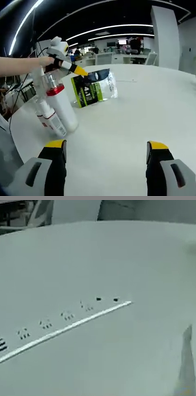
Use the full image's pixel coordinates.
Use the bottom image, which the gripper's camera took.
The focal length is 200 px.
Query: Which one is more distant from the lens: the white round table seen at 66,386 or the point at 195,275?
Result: the point at 195,275
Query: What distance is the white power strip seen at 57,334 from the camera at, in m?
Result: 0.309 meters
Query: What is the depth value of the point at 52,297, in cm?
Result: 38.7 centimeters
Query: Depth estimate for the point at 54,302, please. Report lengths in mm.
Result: 375 millimeters
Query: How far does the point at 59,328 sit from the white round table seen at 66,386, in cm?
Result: 10.6 centimeters
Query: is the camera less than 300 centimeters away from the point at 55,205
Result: yes
